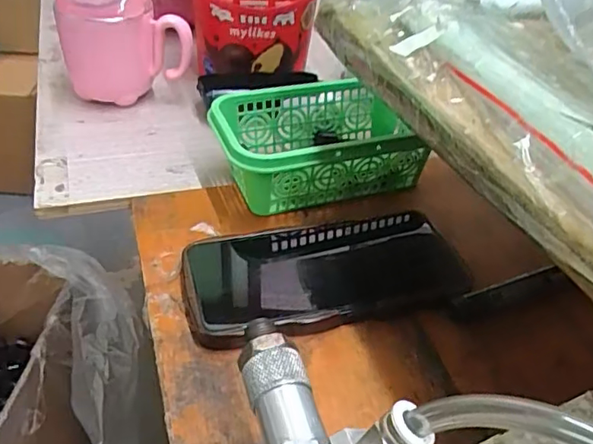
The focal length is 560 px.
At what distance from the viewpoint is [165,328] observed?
1.030 ft

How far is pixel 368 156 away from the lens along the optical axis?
1.263ft

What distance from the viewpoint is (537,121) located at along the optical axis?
210 millimetres

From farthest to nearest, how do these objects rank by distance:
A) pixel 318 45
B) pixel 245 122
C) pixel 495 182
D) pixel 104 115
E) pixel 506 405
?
pixel 318 45
pixel 104 115
pixel 245 122
pixel 495 182
pixel 506 405

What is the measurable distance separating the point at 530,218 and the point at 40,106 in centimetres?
45.7

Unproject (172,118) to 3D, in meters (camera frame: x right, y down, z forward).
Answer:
(-0.110, -0.091, 0.498)

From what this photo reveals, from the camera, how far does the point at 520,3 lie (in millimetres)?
322

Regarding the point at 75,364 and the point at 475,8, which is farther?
the point at 75,364

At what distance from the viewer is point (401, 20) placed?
0.301 meters

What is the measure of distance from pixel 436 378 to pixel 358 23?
20.1 centimetres

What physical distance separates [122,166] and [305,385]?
28.5 centimetres

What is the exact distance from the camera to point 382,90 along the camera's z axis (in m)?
0.285

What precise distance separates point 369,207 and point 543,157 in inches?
8.43

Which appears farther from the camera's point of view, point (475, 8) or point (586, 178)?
point (475, 8)

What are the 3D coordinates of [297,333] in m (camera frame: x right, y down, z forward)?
(0.001, 0.061, 0.310)

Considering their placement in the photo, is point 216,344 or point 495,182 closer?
point 495,182

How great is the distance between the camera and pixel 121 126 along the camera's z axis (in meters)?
0.472

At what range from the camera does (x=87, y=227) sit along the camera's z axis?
4.904ft

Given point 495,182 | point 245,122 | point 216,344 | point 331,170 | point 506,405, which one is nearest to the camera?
point 506,405

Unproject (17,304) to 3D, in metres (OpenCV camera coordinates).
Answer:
(-0.371, 0.110, 0.751)

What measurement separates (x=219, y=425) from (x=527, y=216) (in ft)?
0.561

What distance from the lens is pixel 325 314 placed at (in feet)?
1.026

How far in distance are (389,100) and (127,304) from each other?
51.2 cm
